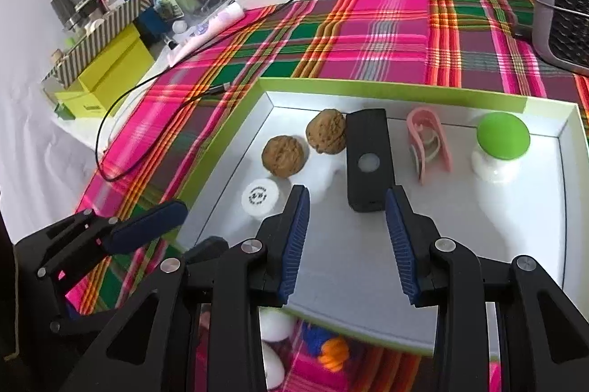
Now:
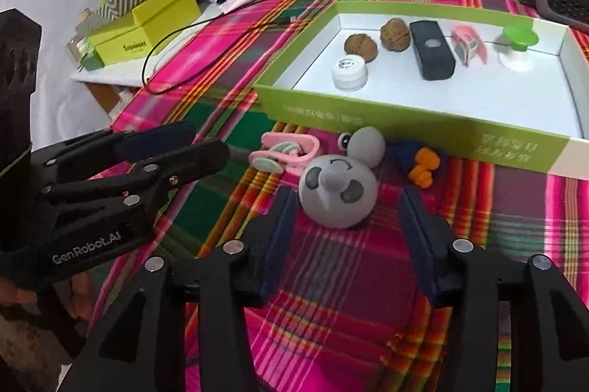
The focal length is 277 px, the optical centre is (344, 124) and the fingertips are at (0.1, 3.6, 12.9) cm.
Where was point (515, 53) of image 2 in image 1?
[493, 158]
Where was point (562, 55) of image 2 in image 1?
[563, 139]
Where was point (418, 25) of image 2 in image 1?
[356, 120]
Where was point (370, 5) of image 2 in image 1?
[301, 82]
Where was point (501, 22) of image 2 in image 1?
[477, 100]
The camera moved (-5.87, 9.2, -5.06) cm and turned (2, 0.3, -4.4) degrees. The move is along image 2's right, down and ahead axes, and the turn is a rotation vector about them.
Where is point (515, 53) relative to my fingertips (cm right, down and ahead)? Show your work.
Same point in image 1: (493, 158)
Lens distortion: too large to triangulate
Estimated depth ≈ 19.5 cm
Right of the camera ≈ 14.4 cm
Down from the camera ≈ -6.0 cm
From the fingertips = (right, down, depth) - fingertips = (14.4, -6.0, 19.5) - (0.1, 3.6, 12.9) = (14.3, -9.6, 6.6) cm
Between the fingers? no
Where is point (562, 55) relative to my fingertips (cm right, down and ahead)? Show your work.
Same point in image 1: (563, 139)
Lens distortion: too large to triangulate
Estimated depth ≈ 19.2 cm
Right of the camera ≈ 20.3 cm
Down from the camera ≈ -6.4 cm
From the fingertips = (right, down, depth) - fingertips = (20.3, -6.4, 19.2) - (0.1, 3.6, 12.9) = (20.2, -10.0, 6.3) cm
Between the fingers? no
